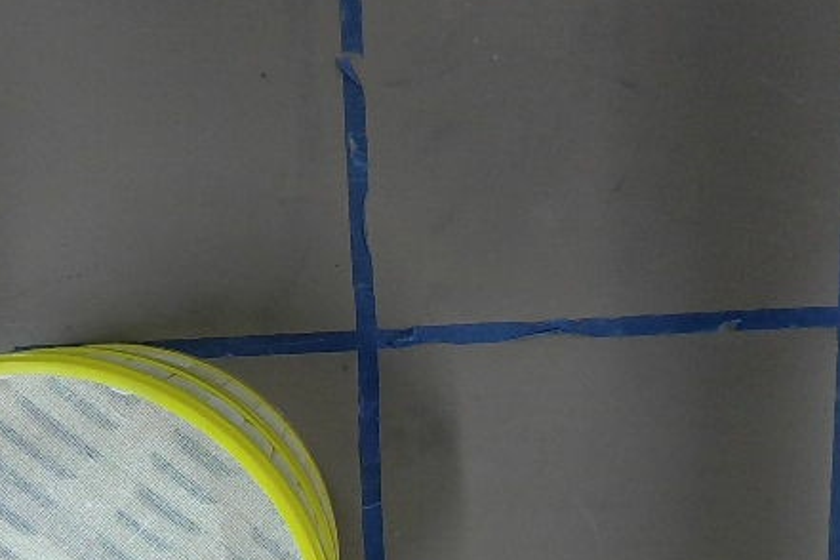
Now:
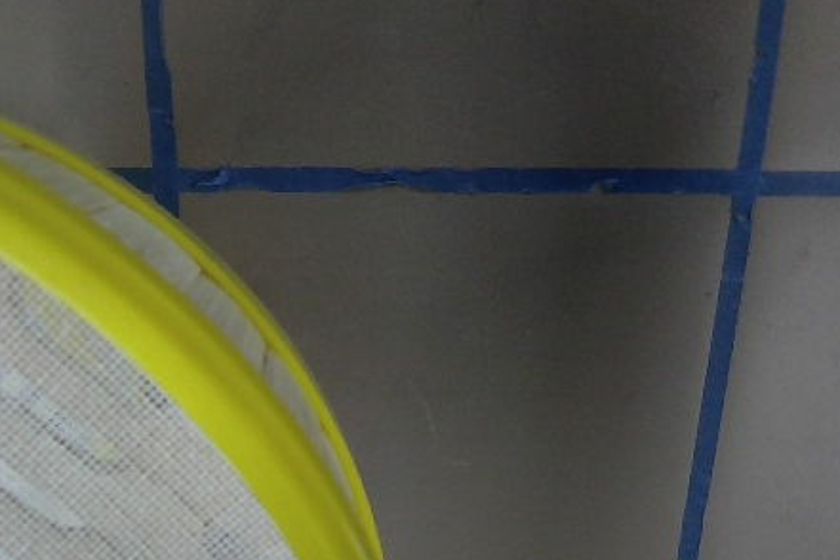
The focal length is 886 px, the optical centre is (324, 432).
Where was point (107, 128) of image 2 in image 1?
[321, 302]
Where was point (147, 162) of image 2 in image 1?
[353, 326]
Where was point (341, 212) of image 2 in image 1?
[513, 358]
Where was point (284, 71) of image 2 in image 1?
[464, 250]
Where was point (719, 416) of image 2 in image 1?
out of view
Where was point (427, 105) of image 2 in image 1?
[580, 270]
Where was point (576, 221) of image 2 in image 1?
[709, 355]
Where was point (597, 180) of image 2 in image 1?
[723, 320]
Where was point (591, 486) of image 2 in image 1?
out of view
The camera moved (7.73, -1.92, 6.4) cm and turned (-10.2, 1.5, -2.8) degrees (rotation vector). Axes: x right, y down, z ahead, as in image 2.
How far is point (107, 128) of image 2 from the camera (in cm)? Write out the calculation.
Same point in image 1: (321, 302)
Lens distortion: small
With the camera's turn undone = (321, 302) rotated by (10.2, -1.5, 2.8) degrees = (308, 134)
Shift in x = 308 - 107 = 201 px
Pixels from centre = 308 - 324 = -16 px
Depth = (focal length * move right - pixels from centre * move ahead) / shift = (886 * 7.73 - (-16) * 6.4) / 201 = (6848.78 - (-102.4)) / 201 = 6951.18 / 201 = 34.6 cm
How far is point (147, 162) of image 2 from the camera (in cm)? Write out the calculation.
Same point in image 1: (353, 326)
Lens distortion: small
With the camera's turn undone = (353, 326) rotated by (10.2, -1.5, 2.8) degrees = (340, 162)
Shift in x = 340 - 147 = 193 px
Pixels from centre = 340 - 324 = 16 px
Depth = (focal length * move right - pixels from centre * move ahead) / shift = (886 * 7.73 - 16 * 6.4) / 193 = (6848.78 - 102.4) / 193 = 6746.38 / 193 = 35.0 cm
